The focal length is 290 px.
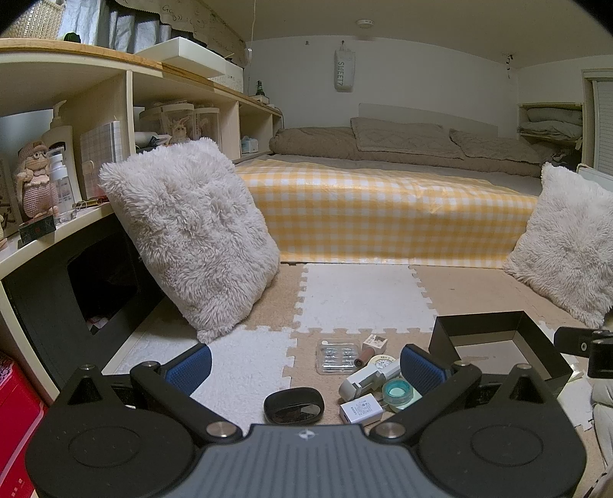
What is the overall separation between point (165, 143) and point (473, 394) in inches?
31.36

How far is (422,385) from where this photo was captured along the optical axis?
0.111m

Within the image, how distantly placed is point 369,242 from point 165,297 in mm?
538

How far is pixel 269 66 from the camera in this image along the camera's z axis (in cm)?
164.8

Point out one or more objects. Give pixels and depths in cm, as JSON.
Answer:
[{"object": "foam floor mat", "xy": [356, 299], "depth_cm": 61.2}]

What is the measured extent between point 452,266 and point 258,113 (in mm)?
1410

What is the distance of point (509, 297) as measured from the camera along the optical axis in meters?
0.581

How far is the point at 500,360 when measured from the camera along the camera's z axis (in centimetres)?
40.2

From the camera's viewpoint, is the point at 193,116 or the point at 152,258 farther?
the point at 193,116

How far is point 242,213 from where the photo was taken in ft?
1.873

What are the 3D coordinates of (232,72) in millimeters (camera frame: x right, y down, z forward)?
(-277, -788, 849)

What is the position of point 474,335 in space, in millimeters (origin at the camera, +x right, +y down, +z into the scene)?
(298, 98, 434)

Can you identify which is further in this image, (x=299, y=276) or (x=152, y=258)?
(x=299, y=276)

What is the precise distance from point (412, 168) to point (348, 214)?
1.096m

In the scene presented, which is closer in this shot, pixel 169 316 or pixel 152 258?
pixel 152 258

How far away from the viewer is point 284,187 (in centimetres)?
67.1

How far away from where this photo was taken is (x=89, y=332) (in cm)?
37.9

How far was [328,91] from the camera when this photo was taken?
1.726 m
